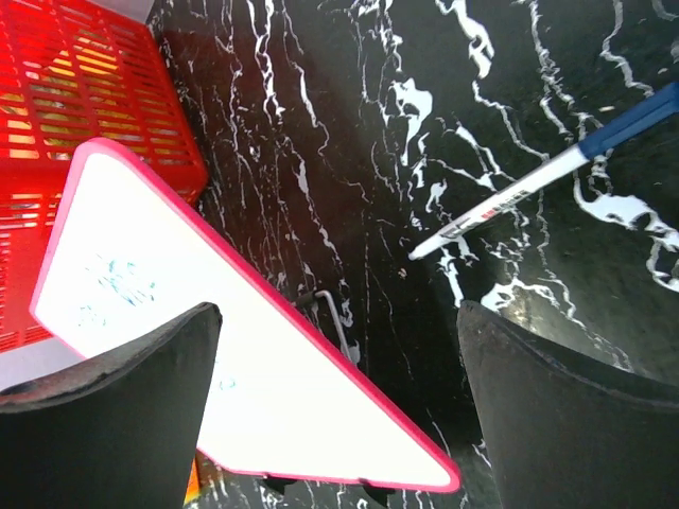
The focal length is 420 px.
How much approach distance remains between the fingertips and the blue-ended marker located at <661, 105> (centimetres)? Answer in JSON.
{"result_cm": 8.9}
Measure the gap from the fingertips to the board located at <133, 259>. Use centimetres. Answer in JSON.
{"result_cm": 15.2}
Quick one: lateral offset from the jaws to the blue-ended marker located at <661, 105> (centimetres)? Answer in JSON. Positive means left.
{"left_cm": -14.4}
